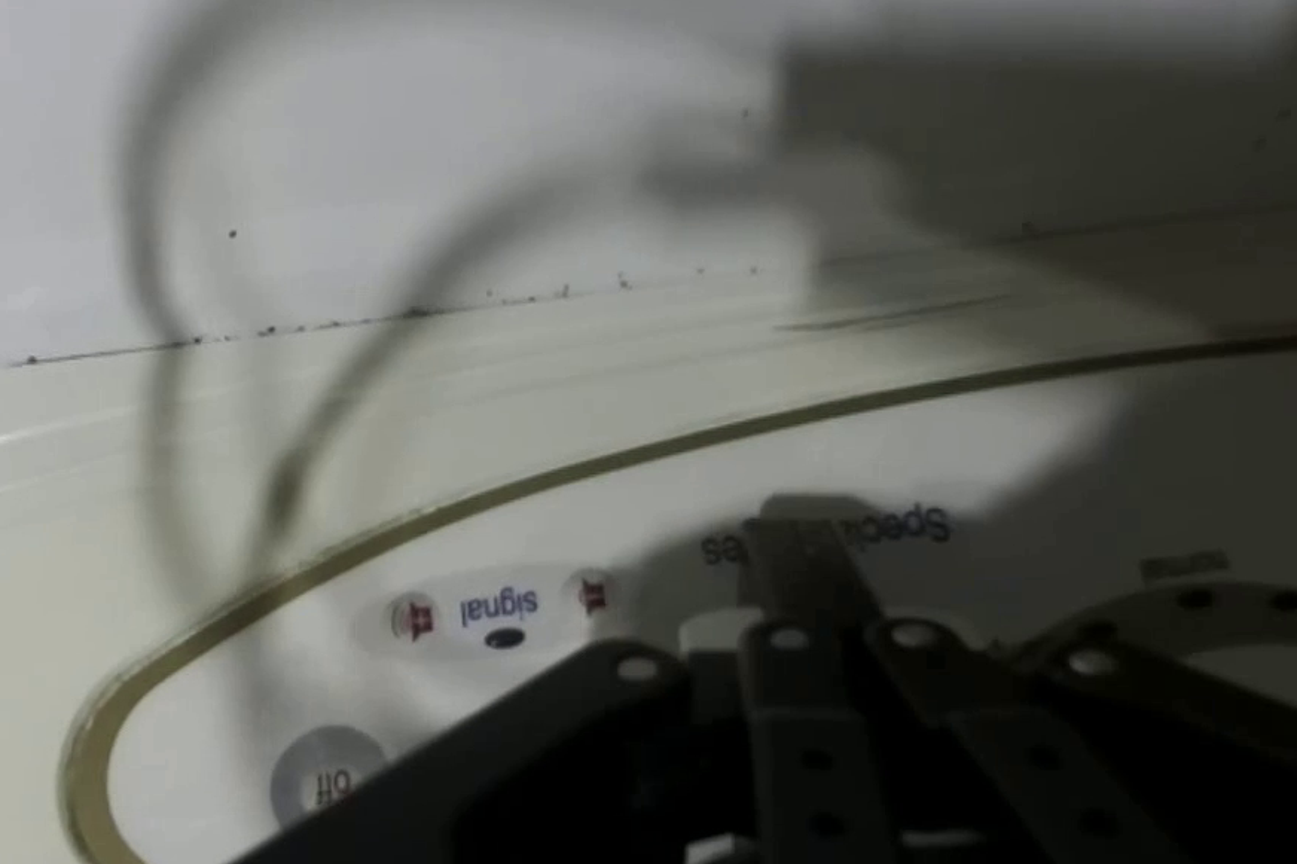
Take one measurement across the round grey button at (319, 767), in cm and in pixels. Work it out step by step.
True size ≈ 1.7 cm
Edge pixels: (270, 794), (372, 739)
Size in the image = sqrt((372 - 270)^2 + (794 - 739)^2) = 116 px
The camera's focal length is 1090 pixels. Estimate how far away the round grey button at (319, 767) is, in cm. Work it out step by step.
Depth = focal length * true size / size in the image = 1090 * 1.7 / 116 = 16.0 cm
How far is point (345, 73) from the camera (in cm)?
16.2
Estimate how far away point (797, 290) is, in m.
0.20
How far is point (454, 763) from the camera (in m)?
0.10
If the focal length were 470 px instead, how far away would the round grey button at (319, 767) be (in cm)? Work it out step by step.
Depth = focal length * true size / size in the image = 470 * 1.7 / 116 = 6.9 cm
